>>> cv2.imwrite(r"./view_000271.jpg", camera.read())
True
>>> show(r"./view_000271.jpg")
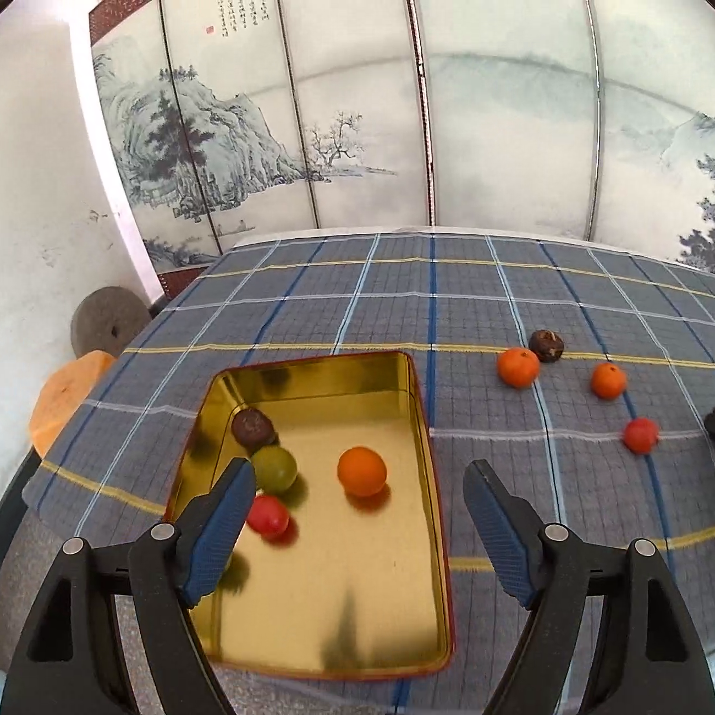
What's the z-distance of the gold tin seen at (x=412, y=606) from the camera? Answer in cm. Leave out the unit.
17.4
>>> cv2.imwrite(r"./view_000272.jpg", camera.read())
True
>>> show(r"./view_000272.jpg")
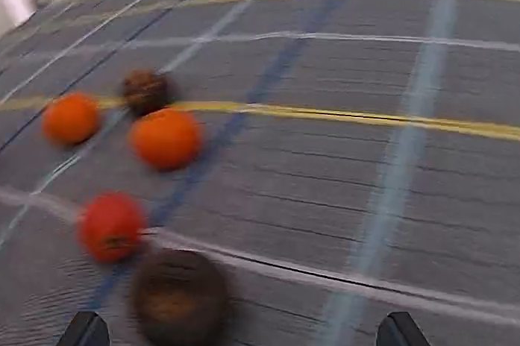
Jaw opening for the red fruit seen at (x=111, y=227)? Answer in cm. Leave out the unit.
3.4
